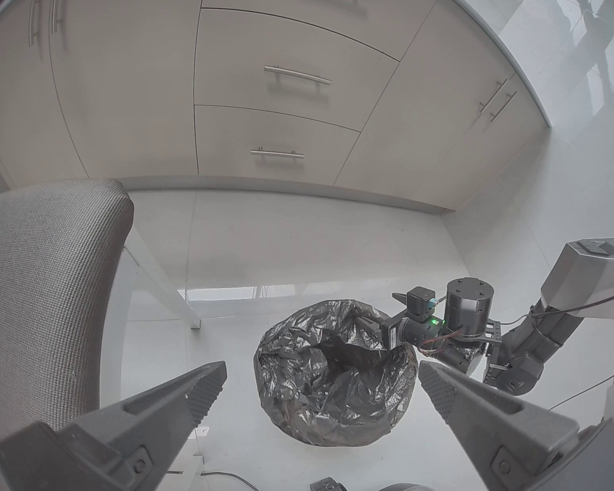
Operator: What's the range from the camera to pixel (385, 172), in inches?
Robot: 27.7 in
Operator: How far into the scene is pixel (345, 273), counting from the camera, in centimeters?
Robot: 68.0 cm
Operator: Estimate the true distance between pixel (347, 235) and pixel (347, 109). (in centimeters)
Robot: 43.5 cm
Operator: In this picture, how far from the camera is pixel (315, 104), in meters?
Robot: 0.466 m
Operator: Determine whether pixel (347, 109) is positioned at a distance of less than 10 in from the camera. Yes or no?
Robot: No
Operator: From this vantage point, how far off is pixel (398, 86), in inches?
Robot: 17.0 in
